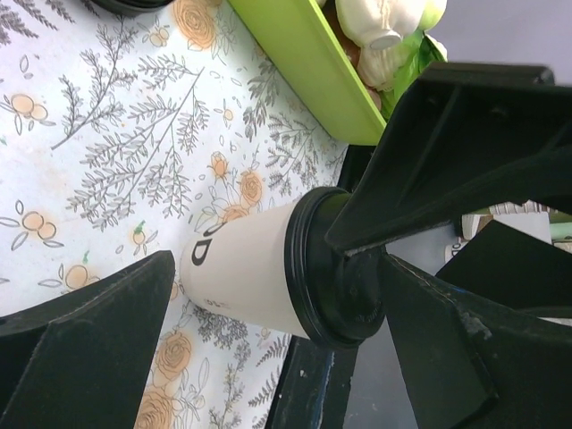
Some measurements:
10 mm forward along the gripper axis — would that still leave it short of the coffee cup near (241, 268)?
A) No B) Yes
B

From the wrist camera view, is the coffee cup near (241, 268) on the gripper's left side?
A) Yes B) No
A

